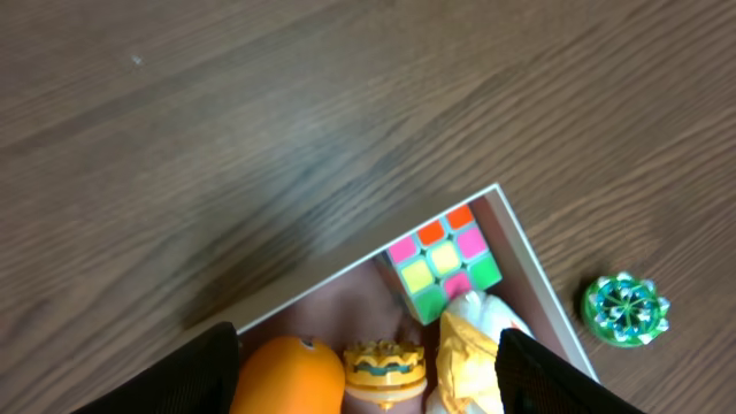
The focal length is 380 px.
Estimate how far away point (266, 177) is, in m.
0.25
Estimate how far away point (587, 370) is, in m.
0.20
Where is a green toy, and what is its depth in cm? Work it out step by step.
Pixel: (625, 309)
Opposite edges: (593, 331), (654, 288)
Span in pixels = sqrt((654 - 593)^2 + (331 - 288)^2) = 75 px
Physical span: about 5.3 cm
Distance = focal length * physical span / span in pixels = 380 * 5.3 / 75 = 26.9 cm
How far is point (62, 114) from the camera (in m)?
0.23
